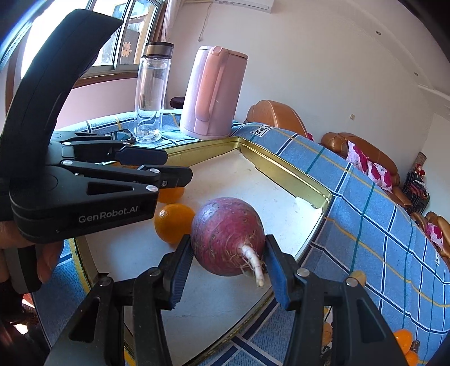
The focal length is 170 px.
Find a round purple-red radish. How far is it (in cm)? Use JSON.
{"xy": [227, 233], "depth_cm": 9.2}
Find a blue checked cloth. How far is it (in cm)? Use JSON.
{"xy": [366, 233], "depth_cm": 23.7}
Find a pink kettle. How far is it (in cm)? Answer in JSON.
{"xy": [218, 73], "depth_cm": 26.1}
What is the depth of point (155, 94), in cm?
27.8
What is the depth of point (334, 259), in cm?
18.8
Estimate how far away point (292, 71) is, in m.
1.807
